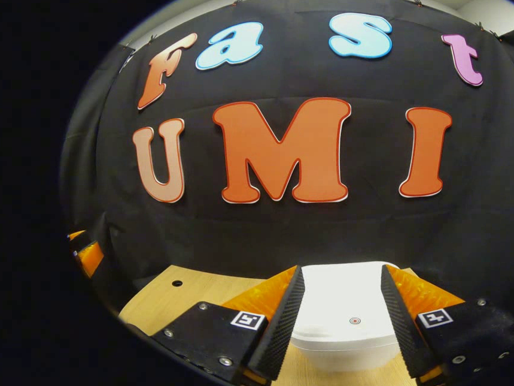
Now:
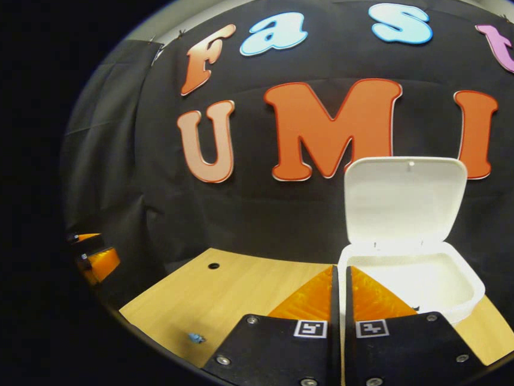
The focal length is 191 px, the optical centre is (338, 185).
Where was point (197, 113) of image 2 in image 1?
[150, 130]
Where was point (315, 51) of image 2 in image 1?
[268, 66]
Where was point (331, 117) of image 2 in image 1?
[277, 139]
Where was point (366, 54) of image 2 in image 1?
[319, 70]
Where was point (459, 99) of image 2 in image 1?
[411, 117]
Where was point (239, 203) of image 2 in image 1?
[193, 223]
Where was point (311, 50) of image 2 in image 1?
[263, 66]
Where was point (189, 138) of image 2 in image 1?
[143, 156]
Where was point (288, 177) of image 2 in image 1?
[237, 199]
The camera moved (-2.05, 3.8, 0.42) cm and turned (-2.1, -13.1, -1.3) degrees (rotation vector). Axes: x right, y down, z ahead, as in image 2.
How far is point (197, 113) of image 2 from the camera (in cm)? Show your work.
Same point in image 1: (150, 130)
Lens distortion: too large to triangulate
Depth by eye ≈ 38.5 cm
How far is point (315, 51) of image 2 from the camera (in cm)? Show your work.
Same point in image 1: (268, 66)
Lens distortion: too large to triangulate
Depth by eye ≈ 33.4 cm
